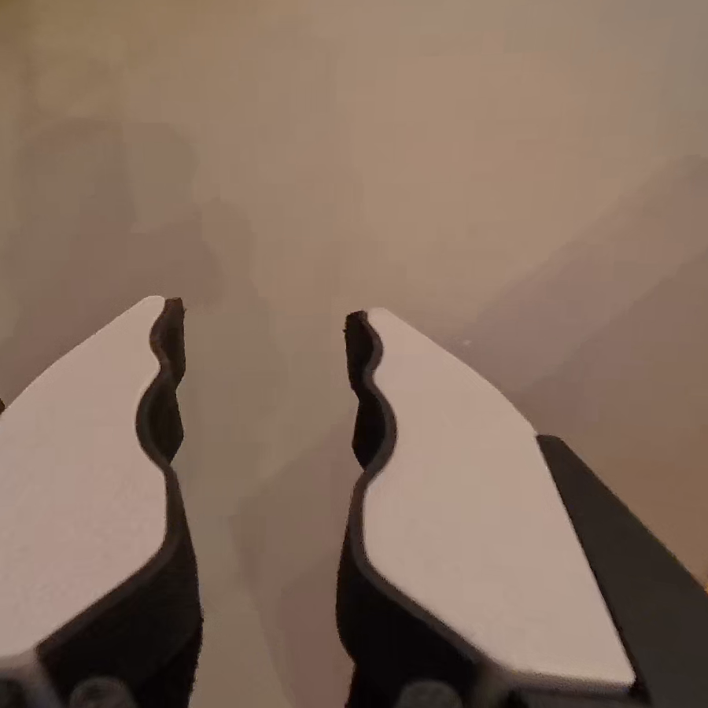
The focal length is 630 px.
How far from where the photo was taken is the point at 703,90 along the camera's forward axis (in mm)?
312

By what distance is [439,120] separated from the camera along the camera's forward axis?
0.986 ft

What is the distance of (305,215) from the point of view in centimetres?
28.4

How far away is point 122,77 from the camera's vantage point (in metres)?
0.296

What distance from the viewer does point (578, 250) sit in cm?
28.8

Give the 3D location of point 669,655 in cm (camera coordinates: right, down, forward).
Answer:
(3.1, 3.0, 6.9)

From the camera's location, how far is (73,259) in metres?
0.270

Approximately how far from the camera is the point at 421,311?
27.6 centimetres

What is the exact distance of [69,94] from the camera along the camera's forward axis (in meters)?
0.291

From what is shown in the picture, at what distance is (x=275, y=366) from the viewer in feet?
0.869
